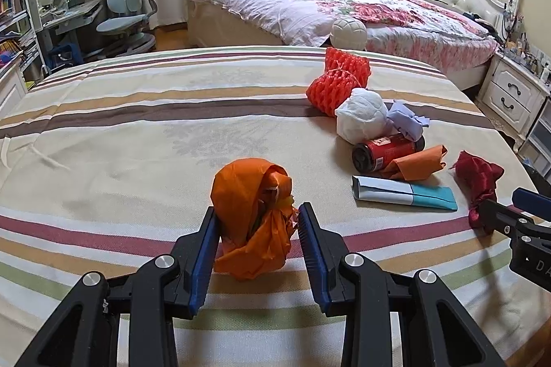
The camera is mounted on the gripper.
Question: What's the spatial distance between the striped bedspread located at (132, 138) and the crumpled orange bag located at (253, 210)?
[A] 15.8 cm
[B] 27.3 cm
Answer: [A]

Question: How much distance separates the camera from the crumpled orange bag?
[A] 10.1 cm
[B] 21.6 cm
Answer: [A]

Question: Would the crumpled orange bag make it through a 4.6 cm-wide passage?
[A] No
[B] Yes
Answer: [B]

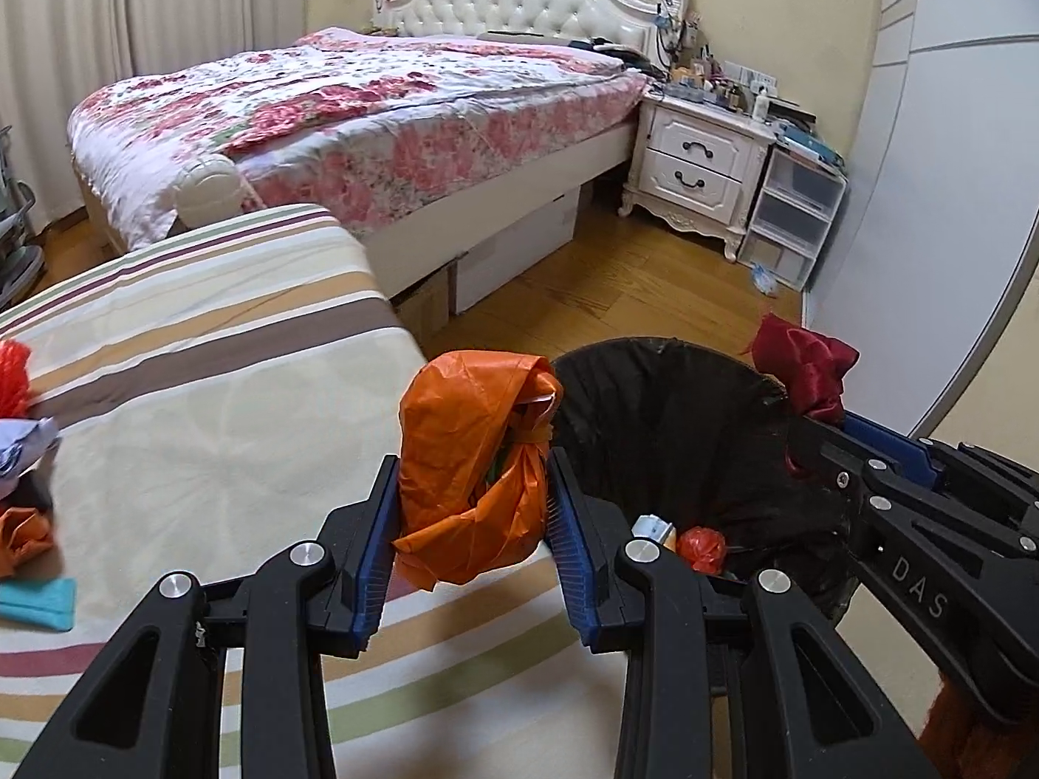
Question: What's the spatial distance between the orange bag located at (467, 450) and the striped table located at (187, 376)?
[A] 17.8 cm
[B] 37.6 cm
Answer: [A]

Question: How much distance separates the camera from the orange bag?
[A] 21.2 cm
[B] 9.9 cm
[C] 4.6 cm
[D] 2.1 cm
Answer: [B]

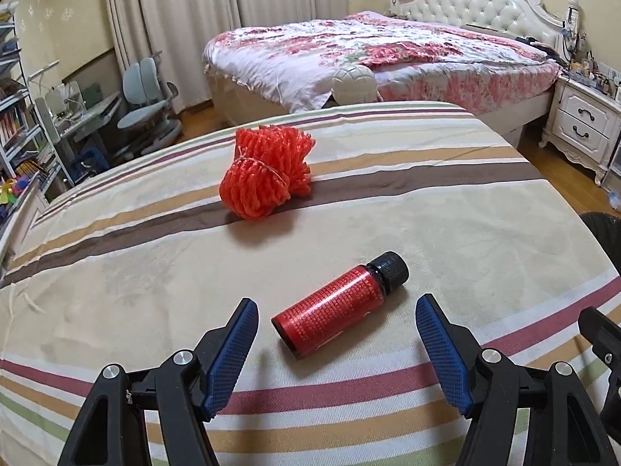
Question: How much distance separates the camera from the red bottle?
[A] 3.7 cm
[B] 2.1 cm
[C] 11.9 cm
[D] 6.7 cm
Answer: [C]

